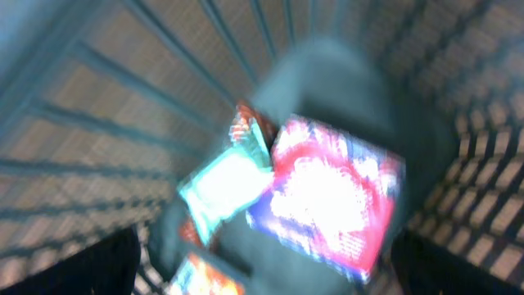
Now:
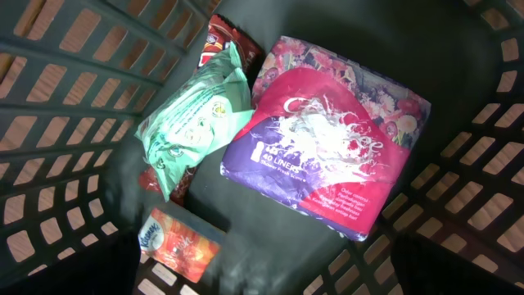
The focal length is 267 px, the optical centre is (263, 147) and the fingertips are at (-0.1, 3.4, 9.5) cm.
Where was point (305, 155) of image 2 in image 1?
[312, 208]
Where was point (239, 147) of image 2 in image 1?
[262, 201]
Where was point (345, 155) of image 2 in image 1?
[344, 206]
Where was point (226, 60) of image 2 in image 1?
[252, 137]
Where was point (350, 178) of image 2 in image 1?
[349, 225]
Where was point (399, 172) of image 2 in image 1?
[388, 217]
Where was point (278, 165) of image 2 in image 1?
[293, 216]
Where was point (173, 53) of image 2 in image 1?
[210, 131]
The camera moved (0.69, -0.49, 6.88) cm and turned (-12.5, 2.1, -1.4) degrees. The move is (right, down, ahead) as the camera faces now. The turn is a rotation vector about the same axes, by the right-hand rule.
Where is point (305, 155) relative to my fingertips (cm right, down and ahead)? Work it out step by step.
Same point in image 1: (312, 208)
Lens distortion: small
With the camera's turn undone = (312, 208) rotated by (12.5, -2.1, 1.4) degrees = (300, 150)
Disparity in x = 300 - 305 = -5 px, too small to triangulate
Depth by eye ≈ 20.2 cm
Right of the camera = (x - centre x) × depth / focal length = (305 - 263) × 20.2 / 267 = 3.2 cm
Down from the camera = (y - centre y) × depth / focal length = (155 - 147) × 20.2 / 267 = 0.6 cm
Offset = (right, down, depth) - fingertips = (3.2, 0.6, 20.2) - (-0.1, 3.4, 9.5) = (3.3, -2.8, 10.7) cm
Would the fingertips close on that exact spot? no
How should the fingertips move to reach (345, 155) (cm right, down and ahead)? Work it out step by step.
Same point in image 1: (344, 206)
Lens distortion: small
With the camera's turn undone = (344, 206) rotated by (12.5, -2.1, 1.4) degrees = (331, 148)
Disparity in x = 331 - 345 = -14 px
Pixels from centre = 331 - 263 = 68 px
Depth = (focal length × move right - pixels from centre × move ahead) / disparity = (267 × 0.69 - 68 × 6.88) / (-14) = (184.23 - 467.84) / (-14) = -283.61 / (-14) = 20.3 cm
Right of the camera = (x - centre x) × depth / focal length = (345 - 263) × 20.3 / 267 = 6.2 cm
Down from the camera = (y - centre y) × depth / focal length = (155 - 147) × 20.3 / 267 = 0.6 cm
Offset = (right, down, depth) - fingertips = (6.2, 0.6, 20.3) - (-0.1, 3.4, 9.5) = (6.3, -2.8, 10.8) cm
Would the fingertips close on that exact spot? no
